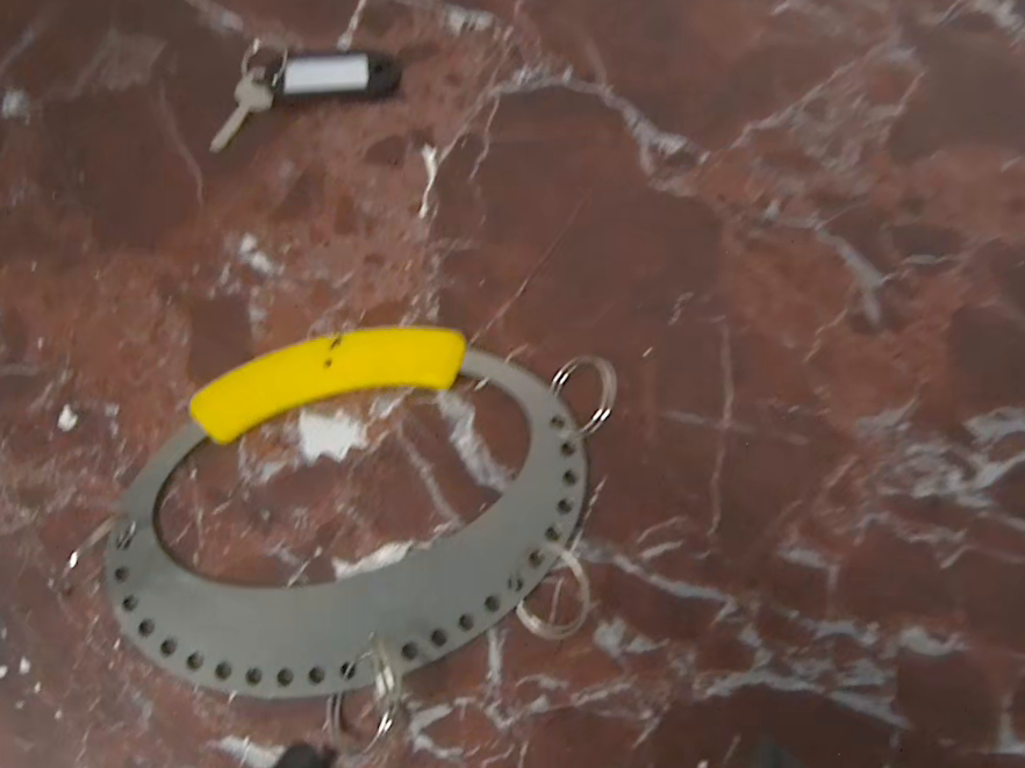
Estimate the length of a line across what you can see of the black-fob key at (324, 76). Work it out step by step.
True size: about 4.5 cm
Opposite edges: (274, 78), (398, 74)
Size in pixels = sqrt((398 - 274)^2 + (78 - 74)^2) = 124 px
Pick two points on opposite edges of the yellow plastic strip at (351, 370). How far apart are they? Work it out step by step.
True size: about 8.3 cm
Opposite edges: (189, 411), (464, 342)
Size in pixels = sqrt((464 - 189)^2 + (411 - 342)^2) = 284 px
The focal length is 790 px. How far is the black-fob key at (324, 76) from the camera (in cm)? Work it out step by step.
Distance = focal length * true size / size in pixels = 790 * 4.5 / 124 = 28.7 cm
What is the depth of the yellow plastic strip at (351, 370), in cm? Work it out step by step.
Distance = focal length * true size / size in pixels = 790 * 8.3 / 284 = 23.1 cm
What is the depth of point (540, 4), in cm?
31.2
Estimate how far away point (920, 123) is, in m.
0.289
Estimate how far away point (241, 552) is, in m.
0.219
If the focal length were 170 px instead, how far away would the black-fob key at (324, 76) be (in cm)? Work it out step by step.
Distance = focal length * true size / size in pixels = 170 * 4.5 / 124 = 6.2 cm
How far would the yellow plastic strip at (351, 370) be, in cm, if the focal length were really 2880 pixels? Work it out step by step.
Distance = focal length * true size / size in pixels = 2880 * 8.3 / 284 = 84.2 cm
